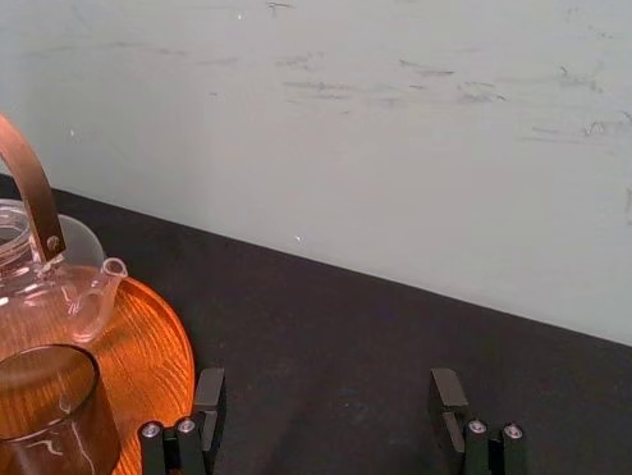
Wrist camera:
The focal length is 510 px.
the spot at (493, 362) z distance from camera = 35.9 cm
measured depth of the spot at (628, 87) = 30.6 cm
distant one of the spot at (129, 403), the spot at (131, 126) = The spot at (131, 126)
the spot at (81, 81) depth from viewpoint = 51.4 cm
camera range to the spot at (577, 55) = 31.0 cm
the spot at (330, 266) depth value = 46.7 cm
